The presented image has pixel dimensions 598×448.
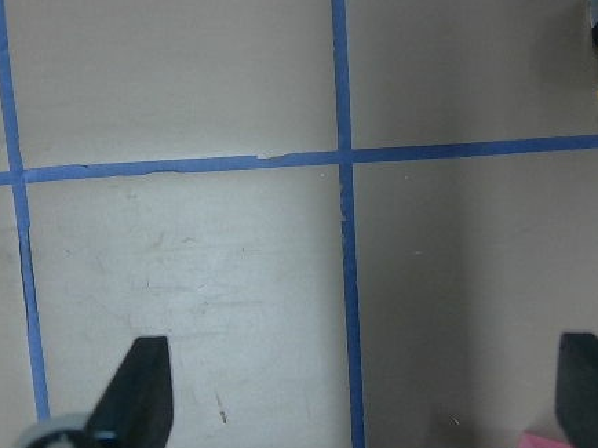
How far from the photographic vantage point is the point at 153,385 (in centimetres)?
13.1

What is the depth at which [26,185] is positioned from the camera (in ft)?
1.544

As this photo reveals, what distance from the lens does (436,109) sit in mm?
452

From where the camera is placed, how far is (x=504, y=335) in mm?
482

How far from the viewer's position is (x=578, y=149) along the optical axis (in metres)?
0.455

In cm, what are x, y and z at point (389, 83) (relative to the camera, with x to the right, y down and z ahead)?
(6.4, -9.9, 45.0)

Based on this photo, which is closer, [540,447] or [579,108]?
[579,108]

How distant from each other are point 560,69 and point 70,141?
35.1cm

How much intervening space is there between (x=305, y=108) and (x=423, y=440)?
0.876ft

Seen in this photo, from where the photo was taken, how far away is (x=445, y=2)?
1.438 ft

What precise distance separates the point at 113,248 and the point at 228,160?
10.7 cm

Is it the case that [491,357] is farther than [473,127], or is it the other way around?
[491,357]

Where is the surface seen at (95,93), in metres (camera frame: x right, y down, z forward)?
(-0.144, -0.093, 0.457)

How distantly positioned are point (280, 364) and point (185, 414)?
0.083m

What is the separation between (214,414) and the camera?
0.500m

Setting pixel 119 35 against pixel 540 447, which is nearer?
pixel 119 35

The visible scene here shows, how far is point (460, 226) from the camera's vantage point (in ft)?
1.534

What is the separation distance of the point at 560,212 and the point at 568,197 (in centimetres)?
1.2

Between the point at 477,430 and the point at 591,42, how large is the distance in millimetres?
299

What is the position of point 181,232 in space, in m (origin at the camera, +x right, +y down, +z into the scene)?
(-0.086, 0.006, 0.474)

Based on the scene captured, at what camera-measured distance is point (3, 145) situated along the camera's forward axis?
0.466m
